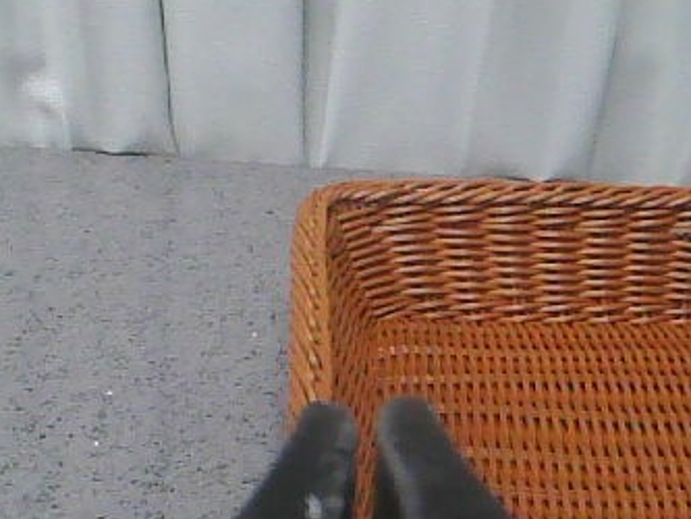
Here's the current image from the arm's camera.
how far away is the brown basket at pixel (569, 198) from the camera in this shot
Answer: 47 centimeters.
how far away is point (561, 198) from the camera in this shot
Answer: 47 centimeters.
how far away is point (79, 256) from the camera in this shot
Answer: 53 centimeters.
